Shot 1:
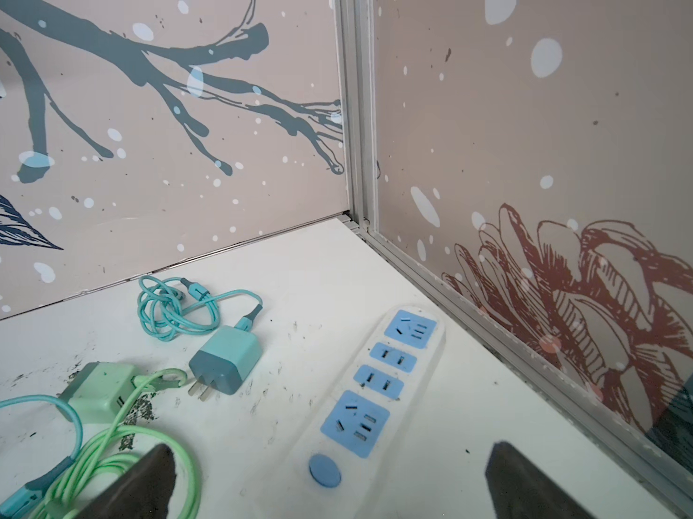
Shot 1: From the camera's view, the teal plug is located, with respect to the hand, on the left.
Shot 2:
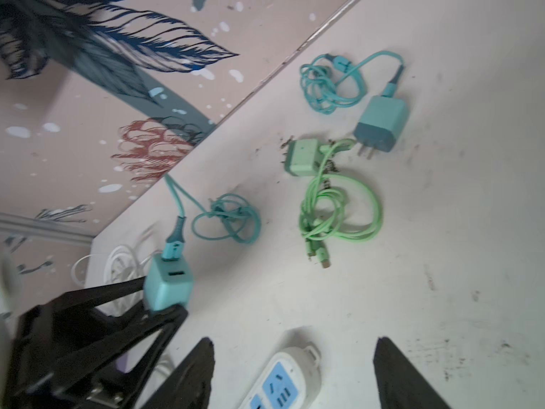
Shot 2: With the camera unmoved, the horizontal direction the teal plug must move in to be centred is left.
